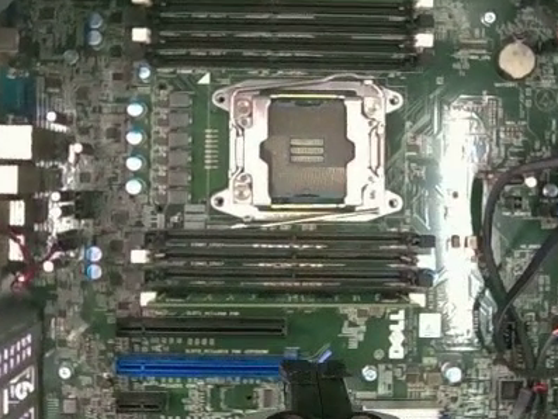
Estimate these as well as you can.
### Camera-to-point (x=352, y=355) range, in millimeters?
~309 millimeters

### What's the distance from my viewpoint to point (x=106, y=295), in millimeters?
~308 millimeters

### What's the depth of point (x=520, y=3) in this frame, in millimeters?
~299 millimeters

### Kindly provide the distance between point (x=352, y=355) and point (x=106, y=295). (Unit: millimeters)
~139 millimeters

